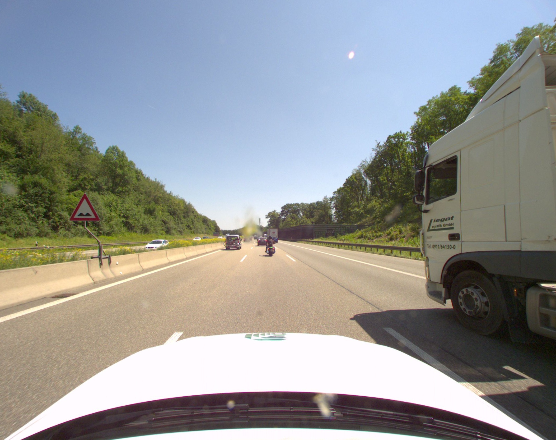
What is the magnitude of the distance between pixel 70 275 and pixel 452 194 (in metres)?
9.93

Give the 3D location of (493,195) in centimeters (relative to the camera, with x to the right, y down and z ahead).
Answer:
(300, -33, 383)

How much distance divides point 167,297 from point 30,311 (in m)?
2.79

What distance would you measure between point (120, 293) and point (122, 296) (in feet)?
1.73

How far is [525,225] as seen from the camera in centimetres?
337

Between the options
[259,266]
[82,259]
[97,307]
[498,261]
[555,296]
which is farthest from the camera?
[259,266]

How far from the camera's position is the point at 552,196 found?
308 cm

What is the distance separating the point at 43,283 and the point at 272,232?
71.1 metres

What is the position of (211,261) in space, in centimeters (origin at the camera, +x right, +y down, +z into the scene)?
(-438, 272, 1632)

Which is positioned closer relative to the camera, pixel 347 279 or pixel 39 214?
pixel 347 279

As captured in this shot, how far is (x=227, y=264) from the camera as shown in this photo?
14533mm

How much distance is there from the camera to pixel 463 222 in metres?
4.36

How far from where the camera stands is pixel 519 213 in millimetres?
3438

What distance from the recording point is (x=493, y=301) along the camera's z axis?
3.78m

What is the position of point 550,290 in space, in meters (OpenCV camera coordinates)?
(3.13, 0.82, 3.13)

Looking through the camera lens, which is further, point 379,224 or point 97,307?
point 379,224

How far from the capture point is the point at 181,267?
42.6ft

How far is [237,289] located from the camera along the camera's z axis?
7542 millimetres

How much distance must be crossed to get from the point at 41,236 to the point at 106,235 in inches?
673

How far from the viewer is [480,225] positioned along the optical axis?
4.02 metres

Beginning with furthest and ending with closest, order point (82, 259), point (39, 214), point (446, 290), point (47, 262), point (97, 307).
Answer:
point (39, 214), point (82, 259), point (47, 262), point (97, 307), point (446, 290)

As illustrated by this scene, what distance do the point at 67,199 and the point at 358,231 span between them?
5859cm
